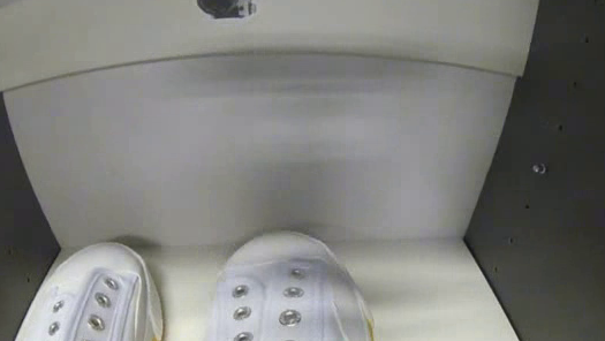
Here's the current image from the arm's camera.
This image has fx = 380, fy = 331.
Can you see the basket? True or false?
False.

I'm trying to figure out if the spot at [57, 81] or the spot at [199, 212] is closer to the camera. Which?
The spot at [57, 81].

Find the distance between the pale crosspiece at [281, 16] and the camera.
About 17.9 cm.

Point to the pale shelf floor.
[466, 340]

